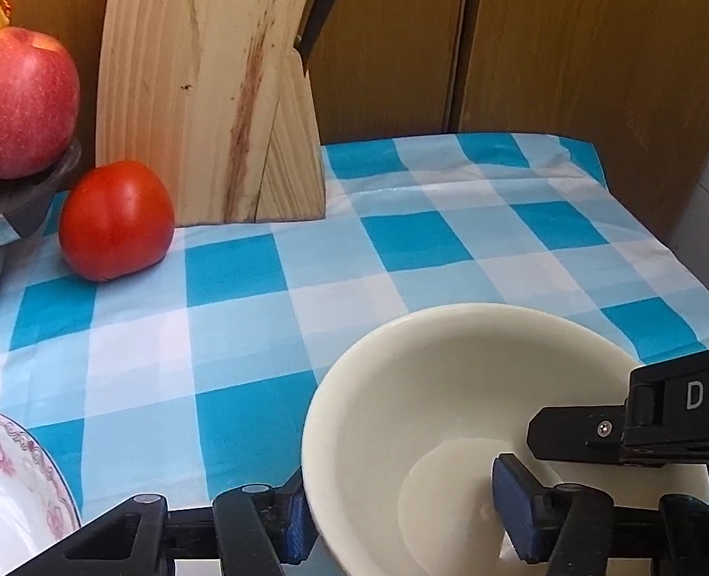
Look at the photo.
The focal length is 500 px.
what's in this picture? A robot gripper is at a cream bowl on a checked tablecloth, with a tomato, a wooden object, part of a floral dish and a red apple also in view.
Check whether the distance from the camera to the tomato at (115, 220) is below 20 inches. Yes
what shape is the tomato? It's roughly round.
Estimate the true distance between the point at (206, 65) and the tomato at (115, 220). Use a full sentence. In the real scene, the point at (206, 65) and the tomato at (115, 220) are separated by 3.8 inches, point to point.
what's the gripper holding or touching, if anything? the rim of a cream bowl
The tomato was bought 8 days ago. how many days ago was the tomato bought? It was bought 8 days ago.
